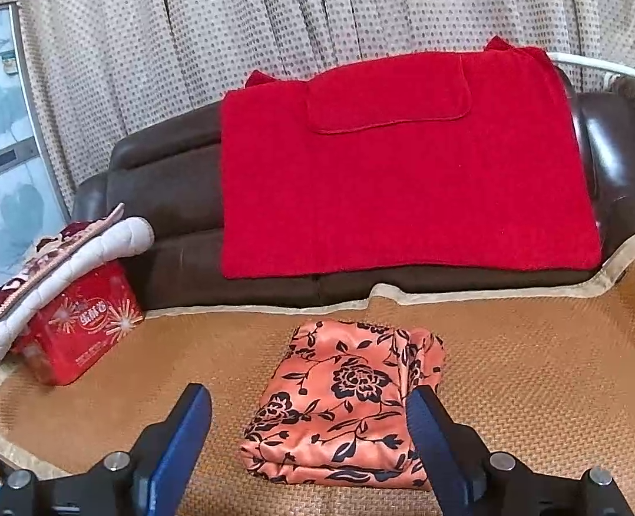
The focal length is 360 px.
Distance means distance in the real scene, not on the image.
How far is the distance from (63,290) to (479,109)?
944 mm

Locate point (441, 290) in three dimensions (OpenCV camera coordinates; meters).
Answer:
(0.254, 0.063, 0.696)

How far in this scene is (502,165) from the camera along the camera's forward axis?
0.637 metres

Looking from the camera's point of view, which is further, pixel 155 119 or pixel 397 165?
pixel 155 119

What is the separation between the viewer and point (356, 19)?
806 mm

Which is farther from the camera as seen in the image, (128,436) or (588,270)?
(588,270)

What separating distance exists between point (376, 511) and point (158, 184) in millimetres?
914

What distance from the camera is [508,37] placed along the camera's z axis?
0.727 m

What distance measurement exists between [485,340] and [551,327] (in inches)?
5.06

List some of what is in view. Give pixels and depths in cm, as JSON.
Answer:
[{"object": "woven mat", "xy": [562, 377], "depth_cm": 41.1}, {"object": "red towel", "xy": [404, 172], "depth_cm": 70.8}, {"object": "red box", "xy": [80, 331], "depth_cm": 63.0}]

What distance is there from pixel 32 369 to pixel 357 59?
1131 millimetres

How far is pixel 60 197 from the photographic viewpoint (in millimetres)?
1170

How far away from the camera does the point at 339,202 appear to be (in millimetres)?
751

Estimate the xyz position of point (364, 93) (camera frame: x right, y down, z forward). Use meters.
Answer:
(0.106, -0.365, 0.722)

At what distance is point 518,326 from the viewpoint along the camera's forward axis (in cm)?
53.1

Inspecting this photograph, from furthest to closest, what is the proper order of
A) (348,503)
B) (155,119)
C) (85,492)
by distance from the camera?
(155,119) → (348,503) → (85,492)

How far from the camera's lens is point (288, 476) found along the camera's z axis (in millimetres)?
347

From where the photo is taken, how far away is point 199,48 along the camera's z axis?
0.923 m
